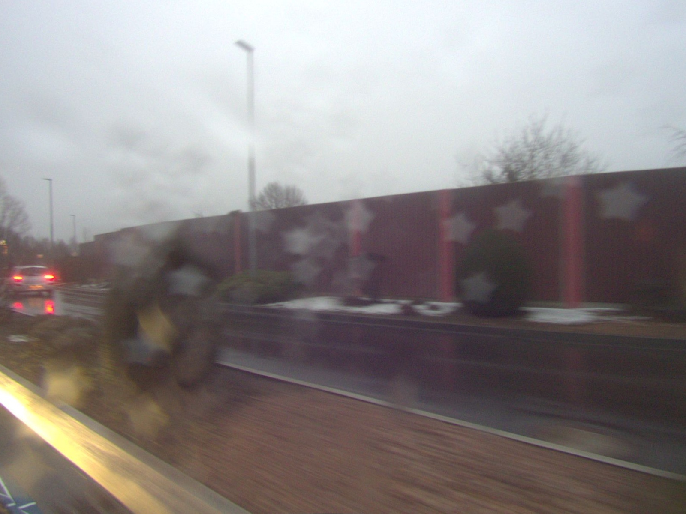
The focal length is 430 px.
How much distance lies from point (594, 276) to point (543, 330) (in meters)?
2.97

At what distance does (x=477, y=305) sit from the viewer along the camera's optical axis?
904 centimetres

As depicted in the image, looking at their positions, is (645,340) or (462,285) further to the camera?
(462,285)

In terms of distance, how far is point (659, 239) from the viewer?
9104 mm

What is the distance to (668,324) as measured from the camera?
23.7ft

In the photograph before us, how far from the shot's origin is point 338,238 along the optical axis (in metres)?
13.7

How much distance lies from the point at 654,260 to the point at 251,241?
12.5 metres

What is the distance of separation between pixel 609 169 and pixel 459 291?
425cm

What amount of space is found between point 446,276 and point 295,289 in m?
4.73

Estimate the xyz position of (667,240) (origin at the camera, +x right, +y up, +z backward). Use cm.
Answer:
(671, 32, -903)

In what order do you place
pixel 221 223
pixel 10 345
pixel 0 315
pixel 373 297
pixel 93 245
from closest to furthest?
pixel 10 345
pixel 0 315
pixel 373 297
pixel 221 223
pixel 93 245

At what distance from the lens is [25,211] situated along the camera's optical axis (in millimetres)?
10102

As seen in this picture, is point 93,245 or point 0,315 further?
point 93,245

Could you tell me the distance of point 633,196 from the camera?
30.4 feet

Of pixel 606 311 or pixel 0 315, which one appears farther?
pixel 0 315

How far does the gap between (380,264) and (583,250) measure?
499 cm

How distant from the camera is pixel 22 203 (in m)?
10.1

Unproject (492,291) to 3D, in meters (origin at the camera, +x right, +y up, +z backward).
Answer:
(3.02, -0.68, -8.71)

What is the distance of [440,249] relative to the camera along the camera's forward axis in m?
11.6

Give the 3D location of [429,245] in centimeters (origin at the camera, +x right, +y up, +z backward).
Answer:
(238, 31, -1177)

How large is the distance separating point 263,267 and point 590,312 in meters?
10.8

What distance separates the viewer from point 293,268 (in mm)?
15016

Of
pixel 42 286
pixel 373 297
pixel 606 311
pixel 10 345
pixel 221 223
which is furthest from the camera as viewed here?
pixel 42 286
